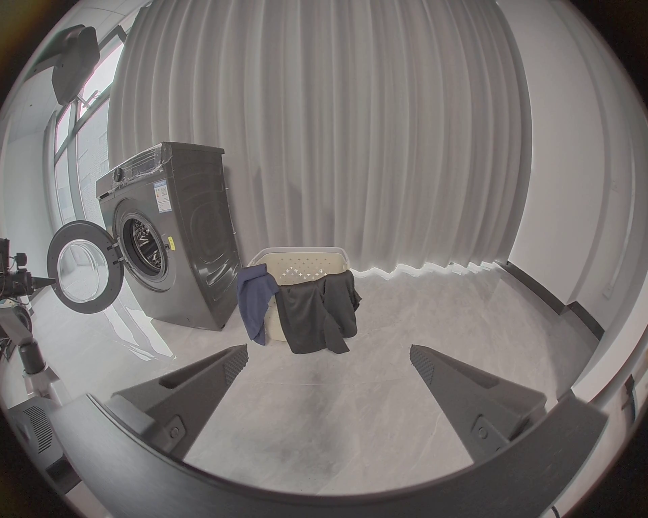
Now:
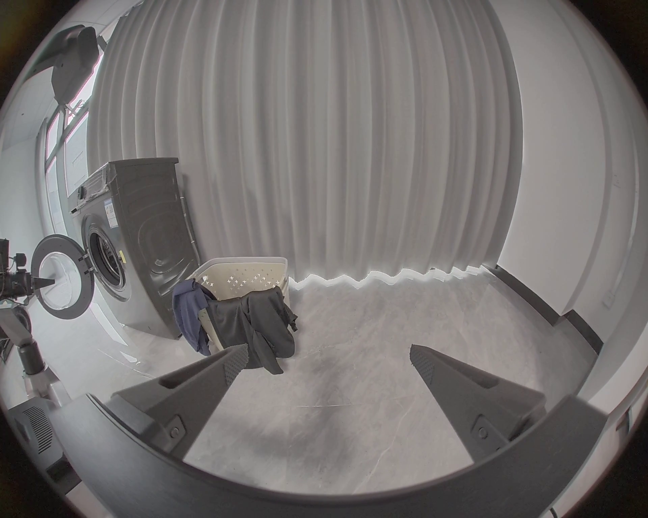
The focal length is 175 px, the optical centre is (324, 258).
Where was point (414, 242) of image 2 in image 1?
[438, 239]
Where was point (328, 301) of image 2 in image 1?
[365, 291]
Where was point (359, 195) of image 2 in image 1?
[395, 194]
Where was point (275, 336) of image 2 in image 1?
[345, 317]
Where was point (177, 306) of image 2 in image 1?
[243, 292]
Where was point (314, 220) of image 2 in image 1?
[353, 215]
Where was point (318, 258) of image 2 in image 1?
[353, 252]
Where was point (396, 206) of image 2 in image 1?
[425, 205]
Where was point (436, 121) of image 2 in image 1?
[460, 131]
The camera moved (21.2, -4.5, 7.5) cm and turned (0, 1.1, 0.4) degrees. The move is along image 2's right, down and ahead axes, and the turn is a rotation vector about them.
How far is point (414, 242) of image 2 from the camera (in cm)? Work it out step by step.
Same point in image 1: (438, 239)
Lens distortion: too large to triangulate
Depth by eye ≈ 107.6 cm
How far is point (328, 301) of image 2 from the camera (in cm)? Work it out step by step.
Same point in image 1: (365, 291)
Lens distortion: small
Corrected for the turn = (365, 291) rotated by (0, -1.1, -0.4) degrees = (362, 291)
Disparity in x = 362 - 328 = 34 px
Pixels from centre = 362 - 324 = 38 px
Depth = (focal length * move right - pixels from centre * move ahead) / disparity = (175 * 21.2 - 38 * 7.5) / 34 = (3710 - 285) / 34 = 3425 / 34 = 100.7 cm
